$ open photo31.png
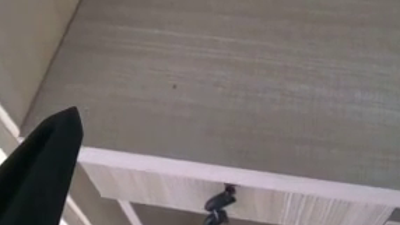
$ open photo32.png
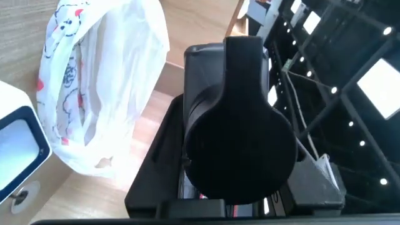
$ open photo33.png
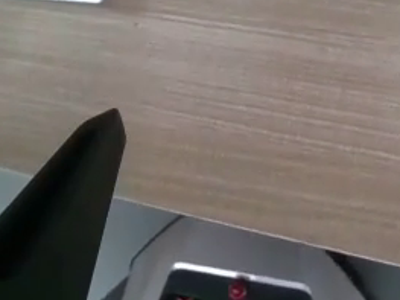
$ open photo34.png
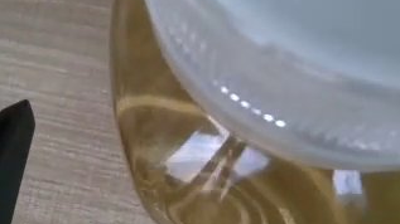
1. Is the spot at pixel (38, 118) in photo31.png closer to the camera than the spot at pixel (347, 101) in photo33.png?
no
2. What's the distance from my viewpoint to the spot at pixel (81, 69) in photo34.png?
around 0.214 m
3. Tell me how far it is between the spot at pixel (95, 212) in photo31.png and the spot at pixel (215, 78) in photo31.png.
around 0.261 m
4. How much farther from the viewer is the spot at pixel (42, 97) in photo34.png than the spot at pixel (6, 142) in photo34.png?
around 0.114 m
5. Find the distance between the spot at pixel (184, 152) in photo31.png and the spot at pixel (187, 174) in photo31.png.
around 0.023 m
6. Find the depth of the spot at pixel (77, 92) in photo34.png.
around 0.210 m
